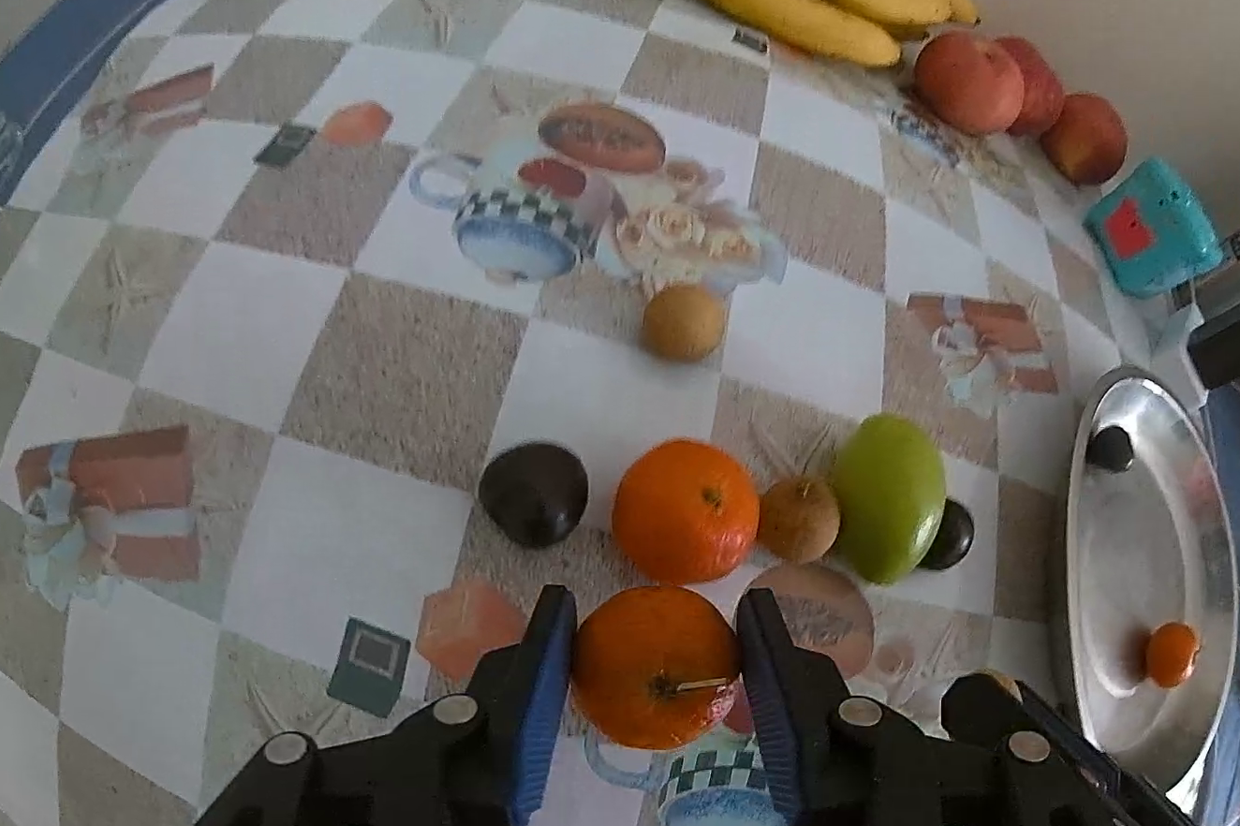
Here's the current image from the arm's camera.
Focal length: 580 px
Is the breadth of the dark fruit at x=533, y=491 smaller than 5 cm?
yes
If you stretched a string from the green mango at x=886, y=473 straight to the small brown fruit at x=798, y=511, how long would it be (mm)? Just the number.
31
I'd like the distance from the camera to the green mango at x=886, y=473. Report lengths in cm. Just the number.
16.5
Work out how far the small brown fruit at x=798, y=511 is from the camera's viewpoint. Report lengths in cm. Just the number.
16.4
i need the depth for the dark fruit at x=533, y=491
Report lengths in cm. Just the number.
14.6
